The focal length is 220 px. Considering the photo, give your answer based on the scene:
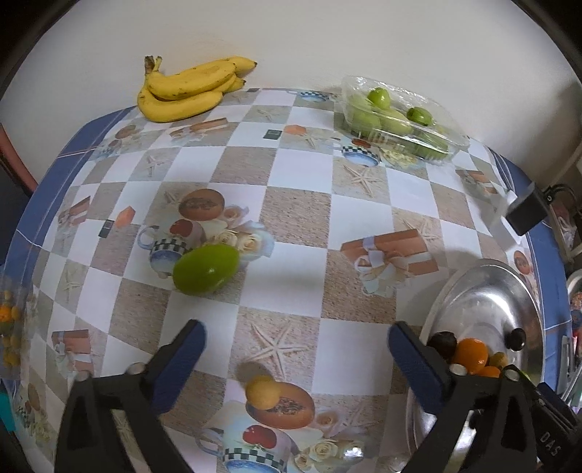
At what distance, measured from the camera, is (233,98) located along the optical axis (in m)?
0.307

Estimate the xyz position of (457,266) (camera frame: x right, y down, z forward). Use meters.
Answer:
(0.174, 0.011, 0.193)

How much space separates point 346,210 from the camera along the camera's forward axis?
210 mm

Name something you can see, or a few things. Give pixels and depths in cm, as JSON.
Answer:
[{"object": "small yellow fruit", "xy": [263, 392], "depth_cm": 12.9}, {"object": "worktop", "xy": [302, 204], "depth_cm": 21.1}, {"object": "green mango", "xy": [206, 268], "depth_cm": 15.3}]

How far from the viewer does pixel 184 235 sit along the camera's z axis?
19.5cm

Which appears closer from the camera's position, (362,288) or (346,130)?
(362,288)

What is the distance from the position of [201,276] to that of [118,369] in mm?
131

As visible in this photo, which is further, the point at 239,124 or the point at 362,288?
the point at 239,124

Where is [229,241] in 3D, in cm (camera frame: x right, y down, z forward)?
(-5.9, -1.4, 19.4)

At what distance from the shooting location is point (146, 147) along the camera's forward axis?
251mm

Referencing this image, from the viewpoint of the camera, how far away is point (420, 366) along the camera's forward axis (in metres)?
0.073

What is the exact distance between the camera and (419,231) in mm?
206

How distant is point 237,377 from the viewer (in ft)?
0.489

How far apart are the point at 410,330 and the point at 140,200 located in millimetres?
283

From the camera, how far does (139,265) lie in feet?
0.593

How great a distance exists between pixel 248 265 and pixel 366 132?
22.3 centimetres

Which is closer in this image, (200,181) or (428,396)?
(428,396)

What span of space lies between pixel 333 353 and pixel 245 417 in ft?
0.282
